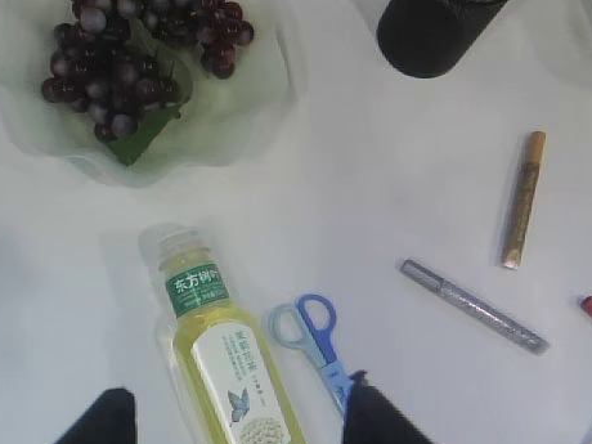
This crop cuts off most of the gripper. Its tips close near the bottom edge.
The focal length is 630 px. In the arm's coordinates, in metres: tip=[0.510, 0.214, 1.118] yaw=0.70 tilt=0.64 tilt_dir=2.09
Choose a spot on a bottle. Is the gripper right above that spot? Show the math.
Bottle: pixel (236, 397)
Where the gripper would land: (167, 435)
Error right in the picture ≈ 0.041 m
Error up in the picture ≈ 0.024 m
Picture right, in the arm's axes = (cos(yaw), sin(yaw)) = (cos(0.70), sin(0.70)) = (0.765, 0.644)
Picture up, in the arm's axes = (-sin(yaw), cos(yaw)) = (-0.644, 0.765)
Move = error right × picture right + error up × picture up = 0.041 × (0.765, 0.644) + 0.024 × (-0.644, 0.765) = (0.016, 0.045) m
New position = tip + move = (0.510, 0.214) + (0.016, 0.045) = (0.526, 0.259) m
Distance to move = √(0.016² + 0.045²) = 0.048 m
Lined up (within 0.02 m)? 0.048 ≥ 0.02, so no
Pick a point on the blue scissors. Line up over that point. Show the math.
Blue scissors: pixel (313, 339)
Where the gripper would land: (167, 435)
Error right in the picture ≈ 0.109 m
Error up in the picture ≈ 0.072 m
Picture right, in the arm's axes = (cos(yaw), sin(yaw)) = (cos(0.70), sin(0.70)) = (0.765, 0.644)
Picture up, in the arm's axes = (-sin(yaw), cos(yaw)) = (-0.644, 0.765)
Move = error right × picture right + error up × picture up = 0.109 × (0.765, 0.644) + 0.072 × (-0.644, 0.765) = (0.037, 0.125) m
New position = tip + move = (0.510, 0.214) + (0.037, 0.125) = (0.547, 0.339) m
Distance to move = √(0.037² + 0.125²) = 0.130 m
Lined up already (within 0.02 m)? 0.130 ≥ 0.02, so no
